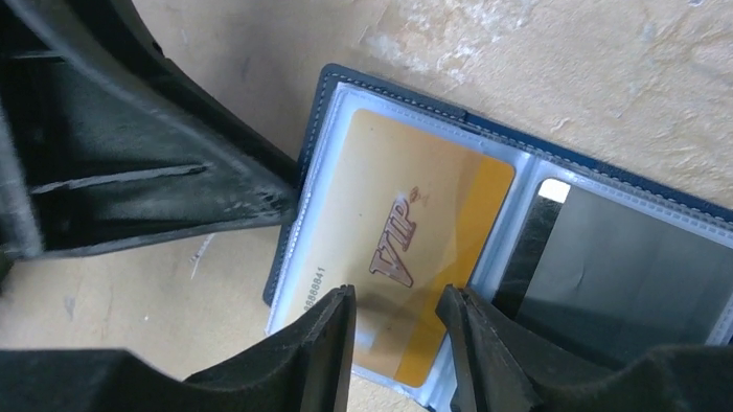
Query: Is the card holder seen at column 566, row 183 located on the left relative to the gripper in this image? (yes/no)
Result: No.
